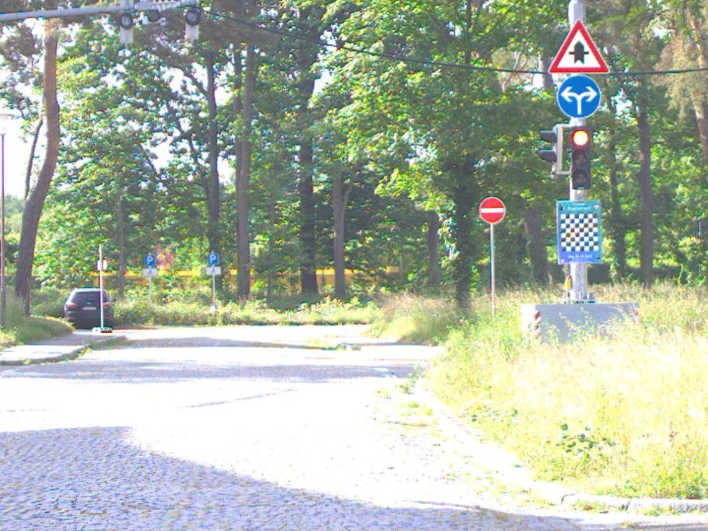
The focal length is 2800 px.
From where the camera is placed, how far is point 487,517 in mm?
17764

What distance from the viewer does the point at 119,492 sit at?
64.2ft

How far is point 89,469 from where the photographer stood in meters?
22.0

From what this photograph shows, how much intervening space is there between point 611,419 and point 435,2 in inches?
1867

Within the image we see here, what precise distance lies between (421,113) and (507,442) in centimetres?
4512

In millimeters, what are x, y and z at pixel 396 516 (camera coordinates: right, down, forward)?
(267, 1569, 17598)

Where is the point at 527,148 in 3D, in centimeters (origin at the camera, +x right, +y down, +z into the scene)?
(440, -294, 7111)

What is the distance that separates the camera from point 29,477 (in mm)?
21393

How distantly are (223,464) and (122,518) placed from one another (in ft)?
15.9

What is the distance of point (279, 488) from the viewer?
20.3 meters

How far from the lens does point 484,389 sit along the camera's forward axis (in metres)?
32.2

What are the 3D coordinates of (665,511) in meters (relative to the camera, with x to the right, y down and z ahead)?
(2.12, 1.66, 19.03)

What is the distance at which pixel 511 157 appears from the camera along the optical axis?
72128 mm

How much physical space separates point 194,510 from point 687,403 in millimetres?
5423

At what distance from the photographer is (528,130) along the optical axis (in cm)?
6520

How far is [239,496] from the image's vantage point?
1918 cm

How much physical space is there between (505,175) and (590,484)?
43.5 m
